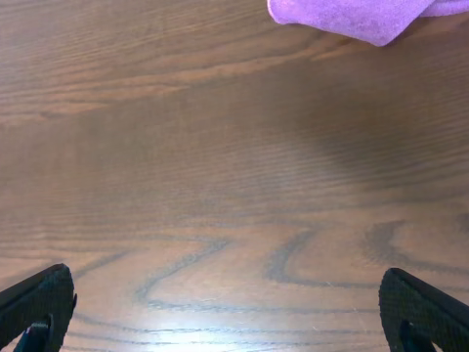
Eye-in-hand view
Relative to my fingertips, how far to the side is the purple cloth at pixel (372, 21)?
1) right by 14 centimetres 2) left by 14 centimetres
Answer: 1) right by 14 centimetres
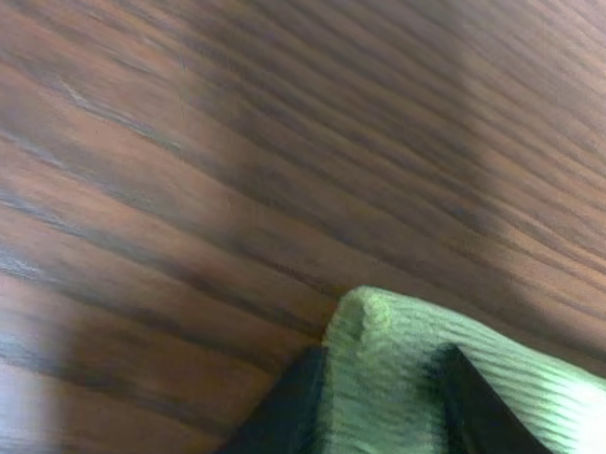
Relative to my fingertips, how far to the side is the cloth at pixel (596, 422)?
1) left by 6 centimetres 2) right by 6 centimetres
Answer: 2) right by 6 centimetres
